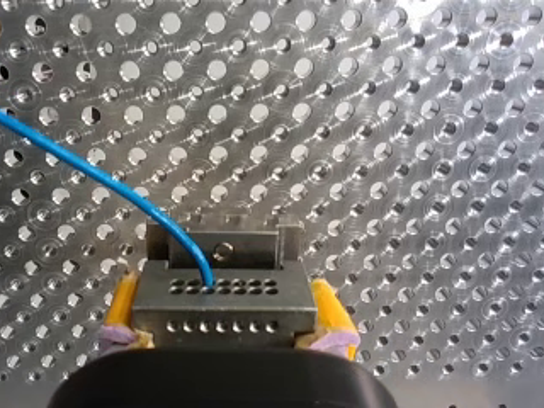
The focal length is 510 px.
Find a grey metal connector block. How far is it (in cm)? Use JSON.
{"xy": [221, 301], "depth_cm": 11.5}
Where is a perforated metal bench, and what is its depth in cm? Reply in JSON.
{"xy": [407, 153], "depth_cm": 25.1}
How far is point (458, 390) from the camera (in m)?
0.303
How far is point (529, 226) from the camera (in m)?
0.265
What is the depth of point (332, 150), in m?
0.250
